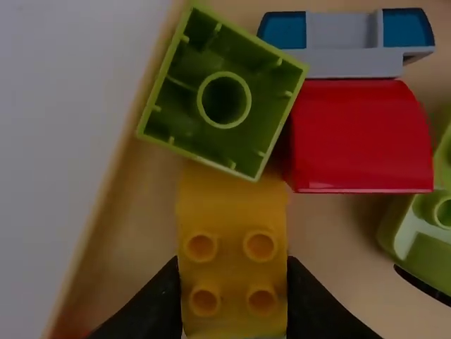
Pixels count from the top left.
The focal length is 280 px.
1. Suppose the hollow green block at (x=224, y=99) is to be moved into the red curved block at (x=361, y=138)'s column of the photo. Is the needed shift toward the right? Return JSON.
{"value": "yes"}
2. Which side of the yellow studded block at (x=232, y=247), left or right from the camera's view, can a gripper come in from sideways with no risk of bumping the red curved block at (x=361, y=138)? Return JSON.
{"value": "left"}
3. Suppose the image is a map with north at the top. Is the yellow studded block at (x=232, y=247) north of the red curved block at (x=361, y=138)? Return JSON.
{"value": "no"}
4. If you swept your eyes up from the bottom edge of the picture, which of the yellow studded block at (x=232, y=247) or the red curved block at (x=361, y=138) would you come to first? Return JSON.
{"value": "the yellow studded block"}
